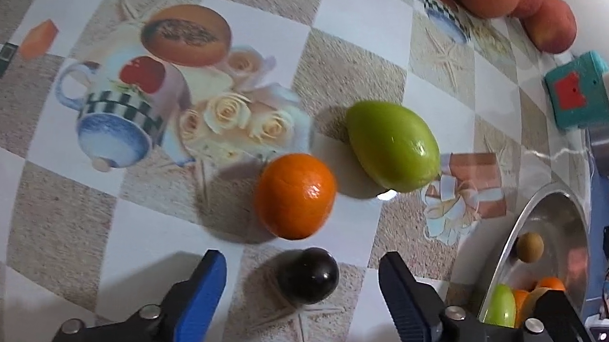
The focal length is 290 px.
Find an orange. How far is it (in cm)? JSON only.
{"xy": [294, 198], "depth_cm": 11.0}
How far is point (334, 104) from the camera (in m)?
0.154
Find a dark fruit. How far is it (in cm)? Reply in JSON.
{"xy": [307, 274], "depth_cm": 11.6}
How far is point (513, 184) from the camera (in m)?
0.193
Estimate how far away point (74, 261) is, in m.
0.108
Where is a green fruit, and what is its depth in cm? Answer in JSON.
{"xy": [393, 145], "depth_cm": 12.5}
